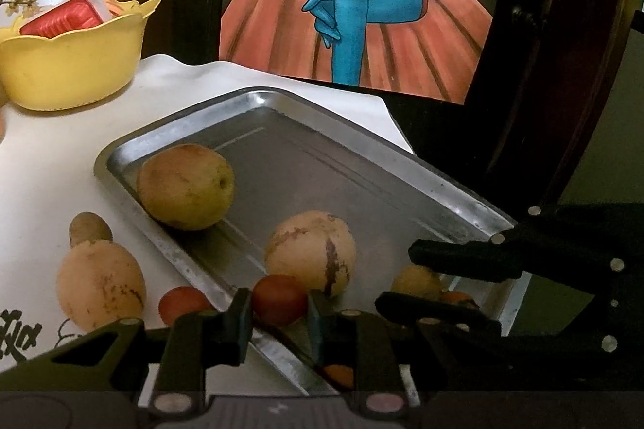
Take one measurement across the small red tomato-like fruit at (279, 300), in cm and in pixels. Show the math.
True size ≈ 2.4 cm
Endpoints: (279, 274), (279, 327)
Apparent size = 327 - 274 = 53 px
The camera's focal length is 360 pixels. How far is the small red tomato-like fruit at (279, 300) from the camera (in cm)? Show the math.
Distance from the camera = focal length × true size / apparent size = 360 × 2.4 / 53 = 16.3 cm
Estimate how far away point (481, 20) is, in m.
0.64
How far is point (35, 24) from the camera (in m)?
0.29
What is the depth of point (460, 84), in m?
0.75
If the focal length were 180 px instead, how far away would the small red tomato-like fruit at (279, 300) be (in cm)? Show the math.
Distance from the camera = focal length × true size / apparent size = 180 × 2.4 / 53 = 8.2 cm
